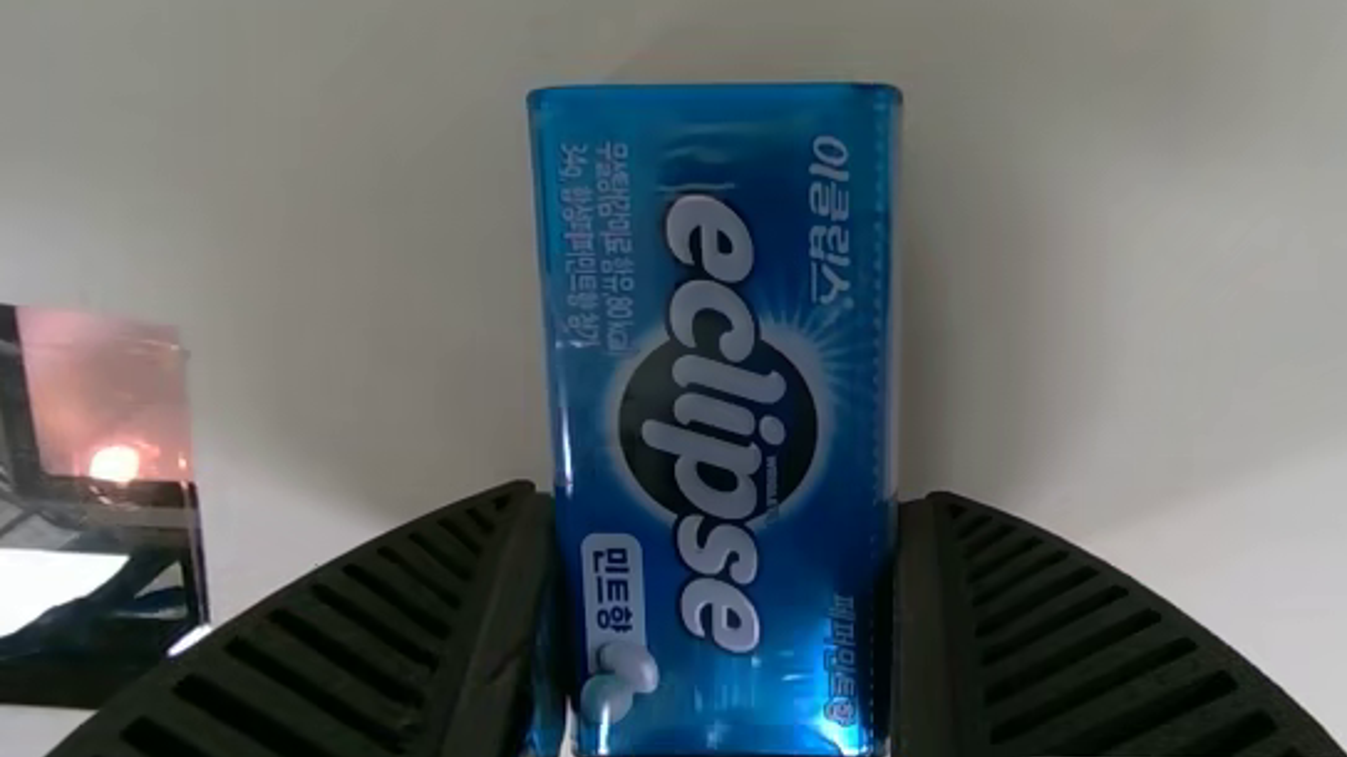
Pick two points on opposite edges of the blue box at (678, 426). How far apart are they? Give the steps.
Real span: about 3.7 cm
Endpoints: (554, 426), (891, 426)
Span in the image = 891 - 554 = 337 px
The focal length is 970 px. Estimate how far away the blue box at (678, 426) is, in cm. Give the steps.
Depth = focal length * real span / span in the image = 970 * 3.7 / 337 = 10.6 cm
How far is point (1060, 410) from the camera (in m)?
0.128
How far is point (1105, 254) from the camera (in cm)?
12.2
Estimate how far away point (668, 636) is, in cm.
11.0
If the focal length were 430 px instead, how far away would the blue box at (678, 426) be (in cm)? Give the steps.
Depth = focal length * real span / span in the image = 430 * 3.7 / 337 = 4.7 cm
